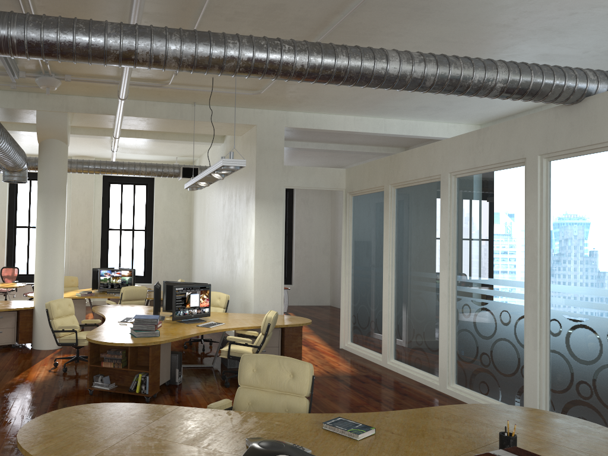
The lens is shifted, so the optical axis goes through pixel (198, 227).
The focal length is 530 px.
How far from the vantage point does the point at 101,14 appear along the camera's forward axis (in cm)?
586

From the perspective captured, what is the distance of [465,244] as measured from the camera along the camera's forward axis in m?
6.81

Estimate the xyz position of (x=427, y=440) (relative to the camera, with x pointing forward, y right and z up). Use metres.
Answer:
(3.23, 1.40, -1.30)

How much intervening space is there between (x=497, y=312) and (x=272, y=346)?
315 centimetres

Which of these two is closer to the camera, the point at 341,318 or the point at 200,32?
the point at 200,32

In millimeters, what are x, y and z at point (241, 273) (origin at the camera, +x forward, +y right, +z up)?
(10442, 855, -901)

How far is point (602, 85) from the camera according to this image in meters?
5.05

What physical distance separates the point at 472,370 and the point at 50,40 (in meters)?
6.17

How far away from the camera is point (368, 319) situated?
9192 mm

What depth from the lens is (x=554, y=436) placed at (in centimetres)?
336

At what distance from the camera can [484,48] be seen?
658 cm

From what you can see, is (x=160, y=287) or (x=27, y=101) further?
(x=27, y=101)

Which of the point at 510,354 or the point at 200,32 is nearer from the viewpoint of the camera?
the point at 200,32

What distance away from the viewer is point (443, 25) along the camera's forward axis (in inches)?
233

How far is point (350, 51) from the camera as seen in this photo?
459cm

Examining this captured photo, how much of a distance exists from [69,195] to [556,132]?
12.9m

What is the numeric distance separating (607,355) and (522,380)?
1.10 m

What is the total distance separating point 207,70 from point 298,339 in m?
4.95

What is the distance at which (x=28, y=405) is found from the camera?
6.08 m

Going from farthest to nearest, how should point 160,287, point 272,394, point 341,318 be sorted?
point 341,318, point 160,287, point 272,394

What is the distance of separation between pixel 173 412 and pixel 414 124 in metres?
8.66

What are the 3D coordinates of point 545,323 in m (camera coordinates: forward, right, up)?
(5.53, 3.65, -1.00)

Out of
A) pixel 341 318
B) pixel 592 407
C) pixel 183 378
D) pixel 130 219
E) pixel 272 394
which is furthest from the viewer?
pixel 130 219
